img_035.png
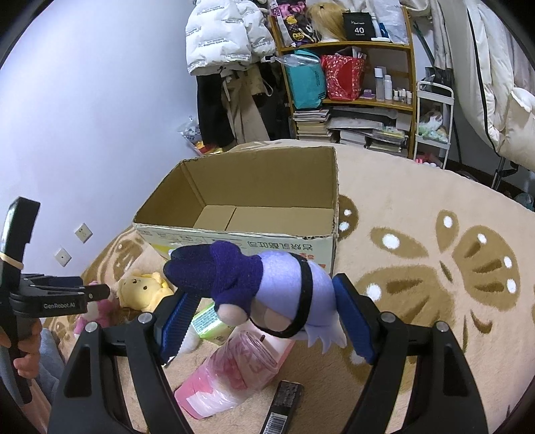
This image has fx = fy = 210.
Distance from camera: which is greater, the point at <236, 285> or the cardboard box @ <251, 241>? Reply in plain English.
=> Between the point at <236, 285> and the cardboard box @ <251, 241>, the greater distance from the camera belongs to the cardboard box @ <251, 241>.
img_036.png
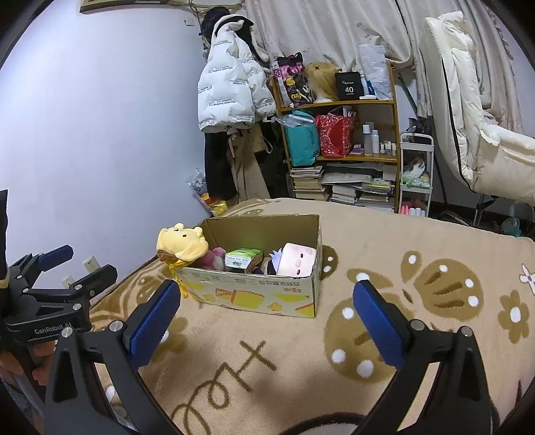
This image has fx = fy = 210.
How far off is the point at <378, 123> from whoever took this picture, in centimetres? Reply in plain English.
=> In camera coordinates, the point at <378, 123> has a depth of 104.3 cm.
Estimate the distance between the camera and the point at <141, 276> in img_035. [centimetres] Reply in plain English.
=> Judging by eye, the point at <141, 276> in img_035 is 26.2 cm from the camera.
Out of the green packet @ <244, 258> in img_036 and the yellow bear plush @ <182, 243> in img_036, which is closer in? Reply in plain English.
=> In the comparison between the green packet @ <244, 258> in img_036 and the yellow bear plush @ <182, 243> in img_036, the closer to the camera is the yellow bear plush.
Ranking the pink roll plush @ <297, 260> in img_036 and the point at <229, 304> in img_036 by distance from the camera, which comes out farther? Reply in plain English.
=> In terms of distance to the camera, between the pink roll plush @ <297, 260> in img_036 and the point at <229, 304> in img_036 the larger belongs to the point at <229, 304> in img_036.
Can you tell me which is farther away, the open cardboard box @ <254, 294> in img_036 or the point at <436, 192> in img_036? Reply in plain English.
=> Comparing how far the open cardboard box @ <254, 294> in img_036 and the point at <436, 192> in img_036 are from the camera, the farther is the point at <436, 192> in img_036.
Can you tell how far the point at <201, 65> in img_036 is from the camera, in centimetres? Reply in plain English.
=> The point at <201, 65> in img_036 appears at a camera distance of 120.4 cm.
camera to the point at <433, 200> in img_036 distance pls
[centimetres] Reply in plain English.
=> The point at <433, 200> in img_036 lies at roughly 107.4 cm from the camera.
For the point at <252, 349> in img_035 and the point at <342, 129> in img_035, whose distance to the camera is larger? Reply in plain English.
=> For the point at <252, 349> in img_035 versus the point at <342, 129> in img_035, the deeper object is the point at <342, 129> in img_035.
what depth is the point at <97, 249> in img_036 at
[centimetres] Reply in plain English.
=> The point at <97, 249> in img_036 appears at a camera distance of 90.3 cm.
